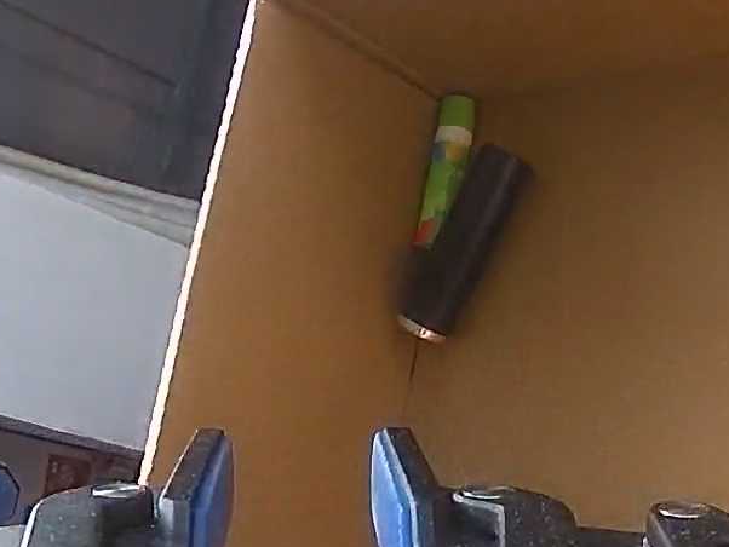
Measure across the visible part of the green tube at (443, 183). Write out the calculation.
True span ≈ 6.0 cm
Edge pixels: (433, 239), (461, 95)
Span in the image = sqrt((461 - 433)^2 + (239 - 95)^2) = 147 px
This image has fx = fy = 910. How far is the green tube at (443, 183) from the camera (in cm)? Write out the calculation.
Distance = focal length * true span / span in the image = 910 * 6.0 / 147 = 37.1 cm
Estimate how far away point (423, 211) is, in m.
0.352
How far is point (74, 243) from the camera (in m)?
1.063
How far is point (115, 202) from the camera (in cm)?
116.9
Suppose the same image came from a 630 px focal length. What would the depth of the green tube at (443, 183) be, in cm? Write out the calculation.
Distance = focal length * true span / span in the image = 630 * 6.0 / 147 = 25.7 cm
